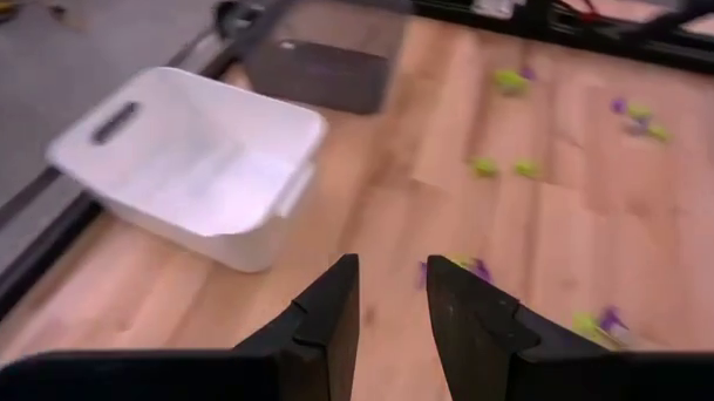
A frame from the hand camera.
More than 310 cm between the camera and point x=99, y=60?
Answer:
no
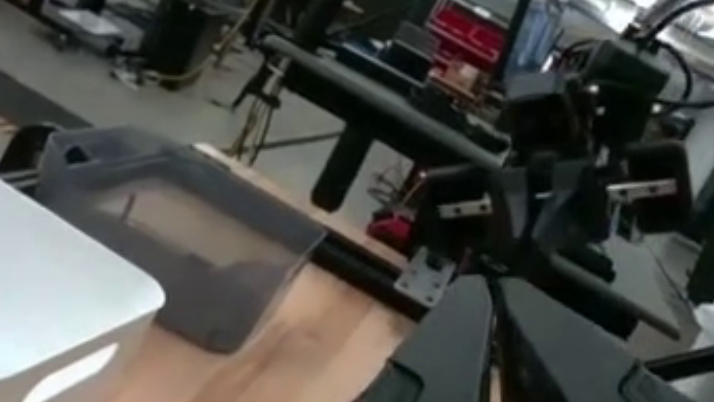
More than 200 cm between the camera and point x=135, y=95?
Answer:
yes
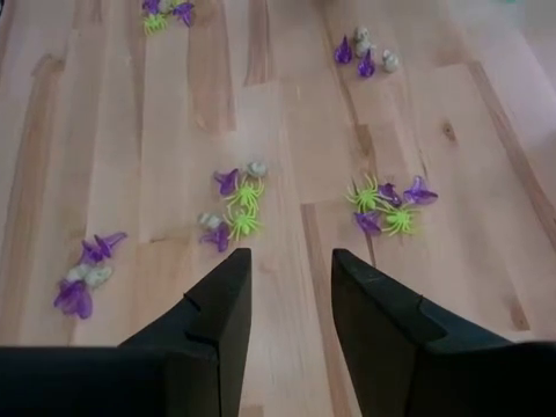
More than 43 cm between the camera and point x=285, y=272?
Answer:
no
